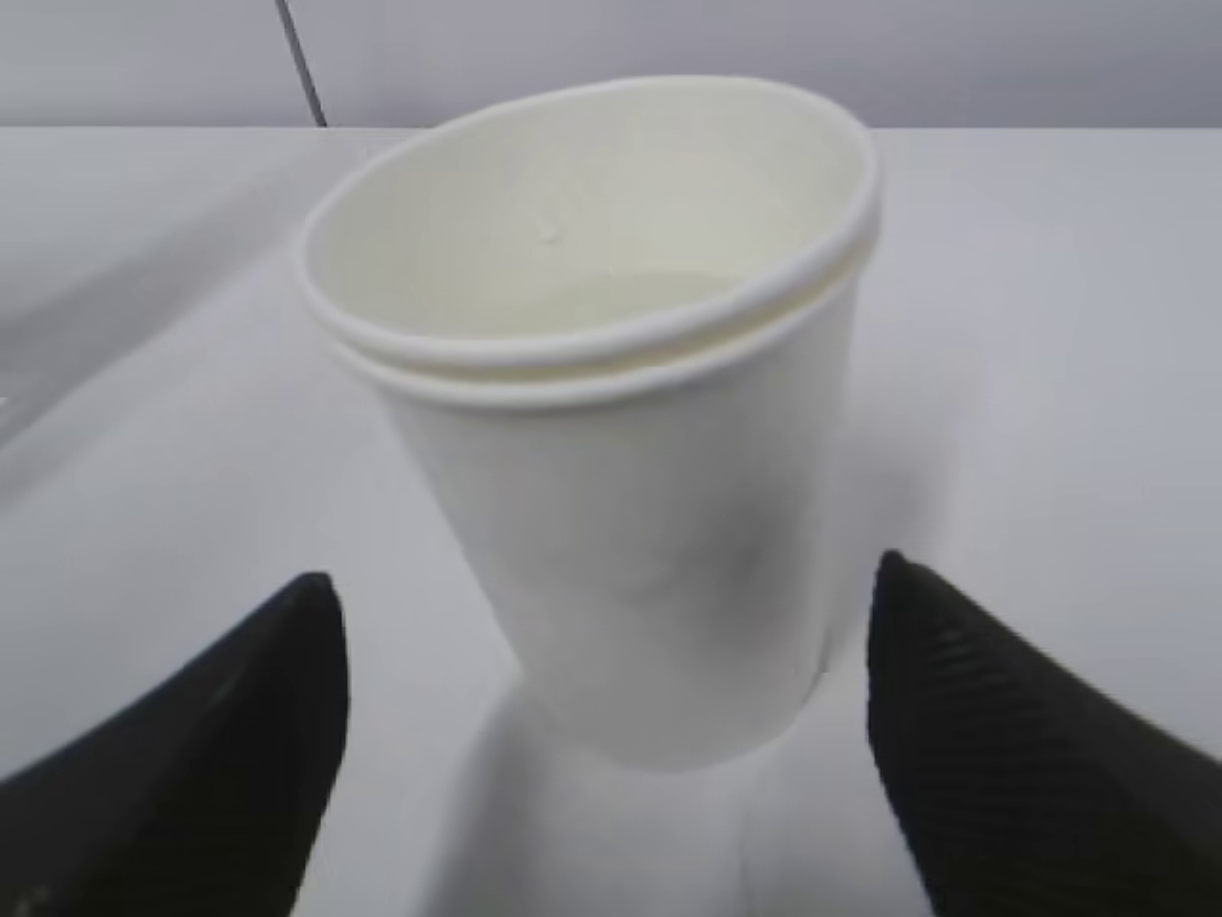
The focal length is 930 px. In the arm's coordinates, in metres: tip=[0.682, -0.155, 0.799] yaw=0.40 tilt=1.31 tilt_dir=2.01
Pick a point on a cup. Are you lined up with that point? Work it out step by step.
Cup: at (611, 480)
Spot straight below the gripper: (606, 620)
Error right in the image ≈ 0.004 m
Error up in the image ≈ 0.003 m
Image right, in the arm's axes = (cos(yaw), sin(yaw)) = (cos(0.40), sin(0.40)) = (0.921, 0.389)
Image up, in the arm's axes = (-sin(yaw), cos(yaw)) = (-0.389, 0.921)
Move = error right * image right + error up * image up = 0.004 * (0.921, 0.389) + 0.003 * (-0.389, 0.921) = (0.003, 0.004) m
Target = tip + move = (0.682, -0.155) + (0.003, 0.004) = (0.685, -0.151) m
Length of the move = sqrt(0.003^2 + 0.004^2) = 0.005 m
Lined up (within 0.02 m)? 0.005 < 0.02, so yes
